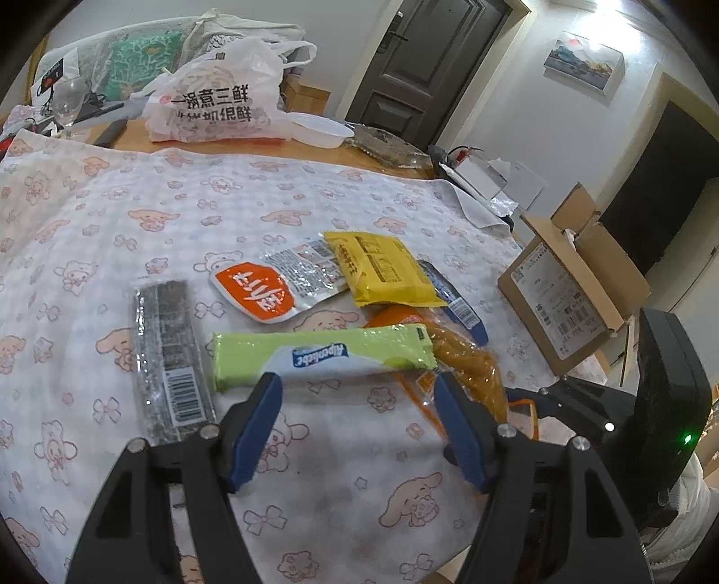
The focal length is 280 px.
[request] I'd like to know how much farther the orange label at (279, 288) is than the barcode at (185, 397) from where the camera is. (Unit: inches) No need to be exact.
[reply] 3
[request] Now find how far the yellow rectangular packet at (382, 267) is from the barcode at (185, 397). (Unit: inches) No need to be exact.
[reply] 7
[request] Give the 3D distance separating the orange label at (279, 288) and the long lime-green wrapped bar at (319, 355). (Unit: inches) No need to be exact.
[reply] 3
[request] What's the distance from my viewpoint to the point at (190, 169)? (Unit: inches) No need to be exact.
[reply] 10
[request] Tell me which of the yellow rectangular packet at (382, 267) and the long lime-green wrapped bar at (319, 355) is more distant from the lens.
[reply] yellow rectangular packet
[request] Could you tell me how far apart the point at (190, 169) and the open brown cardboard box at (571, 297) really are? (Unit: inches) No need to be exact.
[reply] 18
